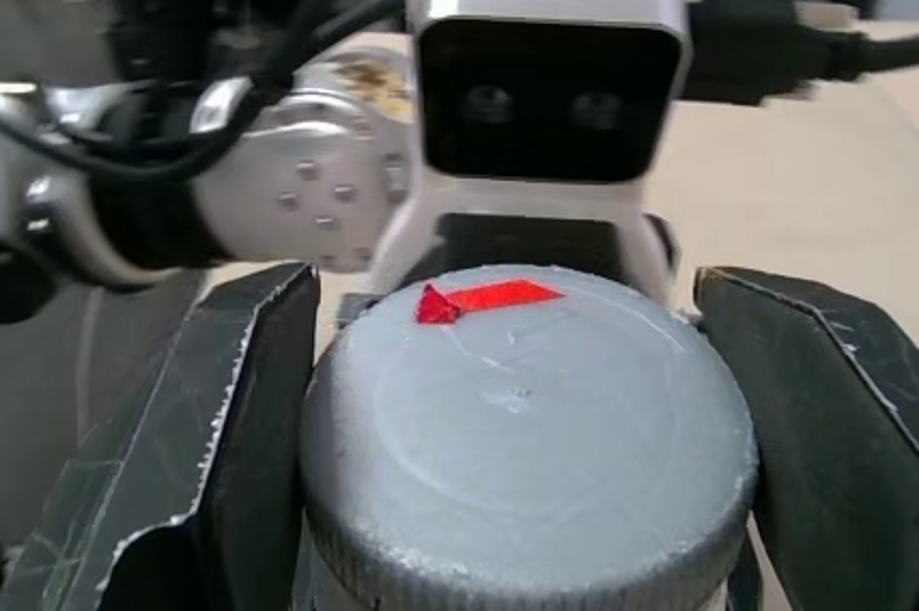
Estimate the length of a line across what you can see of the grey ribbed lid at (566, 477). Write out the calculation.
Actual size ≈ 4.3 cm
Opposite edges: (307, 405), (740, 526)
Size in the image = sqrt((740 - 307)^2 + (526 - 405)^2) = 450 px
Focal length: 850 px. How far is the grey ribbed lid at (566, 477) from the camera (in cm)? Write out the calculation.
Distance = focal length * actual size / size in the image = 850 * 4.3 / 450 = 8.1 cm
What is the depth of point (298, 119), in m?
0.232
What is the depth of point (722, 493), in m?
0.077
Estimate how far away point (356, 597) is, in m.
0.076
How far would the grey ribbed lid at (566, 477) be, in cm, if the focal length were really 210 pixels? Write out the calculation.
Distance = focal length * actual size / size in the image = 210 * 4.3 / 450 = 2.0 cm
